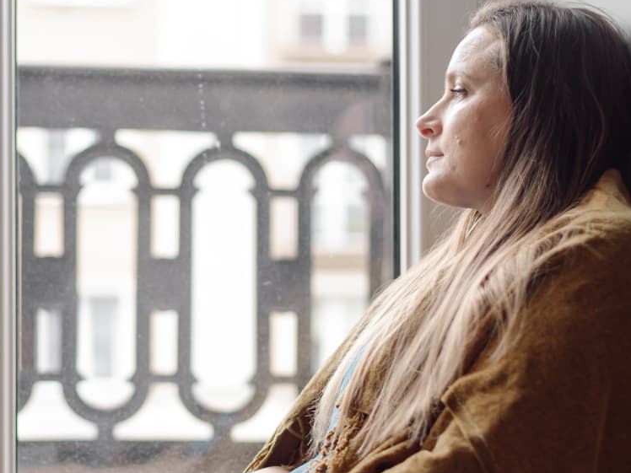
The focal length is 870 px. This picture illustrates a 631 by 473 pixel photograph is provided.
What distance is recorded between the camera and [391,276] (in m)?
1.59

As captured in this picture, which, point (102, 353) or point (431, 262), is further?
point (102, 353)

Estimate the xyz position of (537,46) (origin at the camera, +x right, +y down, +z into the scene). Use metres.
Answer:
(0.27, -0.23, 1.10)

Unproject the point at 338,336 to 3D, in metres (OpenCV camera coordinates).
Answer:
(0.04, 0.18, 1.58)

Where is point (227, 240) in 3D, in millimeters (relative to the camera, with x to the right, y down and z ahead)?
(-158, 8, 1544)

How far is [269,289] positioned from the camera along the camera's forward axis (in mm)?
1555

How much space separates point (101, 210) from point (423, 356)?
706 mm

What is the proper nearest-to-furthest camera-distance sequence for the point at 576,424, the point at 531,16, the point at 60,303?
the point at 576,424 → the point at 531,16 → the point at 60,303

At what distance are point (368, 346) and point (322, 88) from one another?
1.96 ft

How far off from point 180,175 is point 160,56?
0.21m

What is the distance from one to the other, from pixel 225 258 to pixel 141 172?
0.70 feet

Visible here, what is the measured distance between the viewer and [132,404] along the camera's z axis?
4.92ft

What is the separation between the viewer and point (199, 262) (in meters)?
1.53

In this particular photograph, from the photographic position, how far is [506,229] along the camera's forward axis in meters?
1.06

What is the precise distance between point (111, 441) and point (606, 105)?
0.96m

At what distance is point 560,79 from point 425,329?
0.34m

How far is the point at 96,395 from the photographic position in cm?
148

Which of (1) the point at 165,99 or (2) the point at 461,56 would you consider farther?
(1) the point at 165,99

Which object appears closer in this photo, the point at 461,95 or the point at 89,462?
the point at 461,95

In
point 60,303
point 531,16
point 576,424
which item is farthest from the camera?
point 60,303

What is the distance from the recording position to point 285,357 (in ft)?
5.11

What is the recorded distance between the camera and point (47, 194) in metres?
1.46

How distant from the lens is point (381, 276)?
159 centimetres
